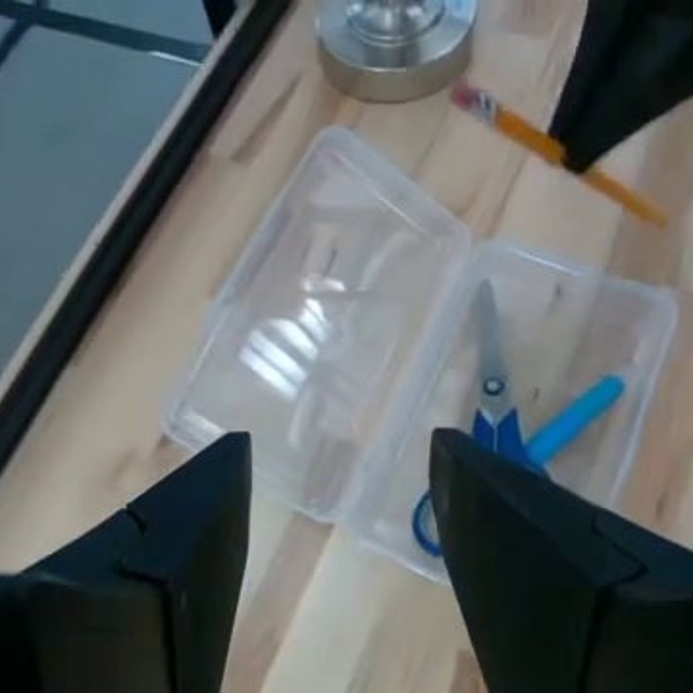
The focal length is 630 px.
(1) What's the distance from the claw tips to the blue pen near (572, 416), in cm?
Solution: 30.6
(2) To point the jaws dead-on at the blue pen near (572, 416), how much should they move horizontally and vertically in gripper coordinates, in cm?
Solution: 15.9 right, 10.7 down
